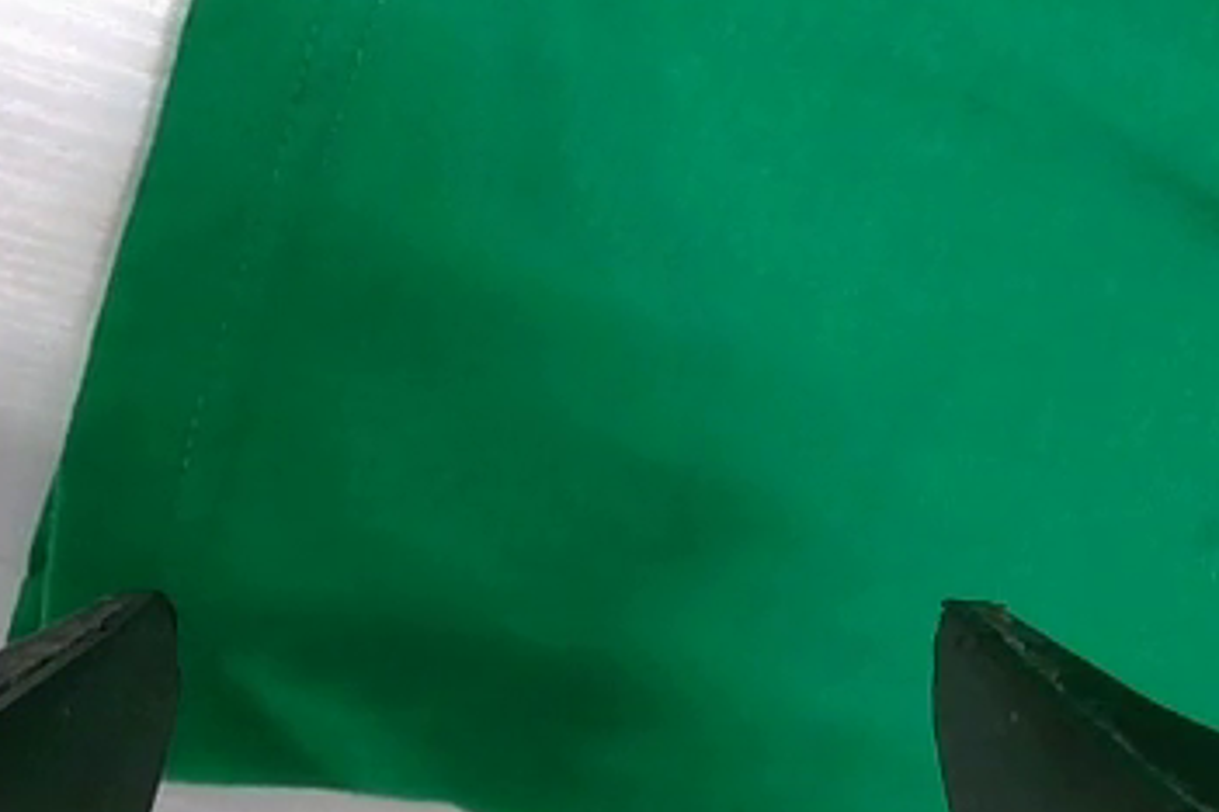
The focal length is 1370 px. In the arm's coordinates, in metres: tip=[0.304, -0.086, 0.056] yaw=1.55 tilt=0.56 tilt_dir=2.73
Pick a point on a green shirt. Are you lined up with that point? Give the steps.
Green shirt: pixel (967, 216)
Where the gripper would land: (486, 485)
Error right in the picture ~ 0.067 m
Error up in the picture ~ 0.035 m
Picture right, in the arm's axes = (cos(yaw), sin(yaw)) = (cos(1.55), sin(1.55)) = (0.021, 1.000)
Picture up, in the arm's axes = (-sin(yaw), cos(yaw)) = (-1.000, 0.021)
Move = error right * picture right + error up * picture up = 0.067 * (0.021, 1.000) + 0.035 * (-1.000, 0.021) = (-0.034, 0.068) m
Target = tip + move = (0.304, -0.086) + (-0.034, 0.068) = (0.270, -0.018) m
Distance to move = sqrt((-0.034)**2 + 0.068**2) = 0.076 m
Lined up (within 0.02 m)? 0.076 >= 0.02, so no
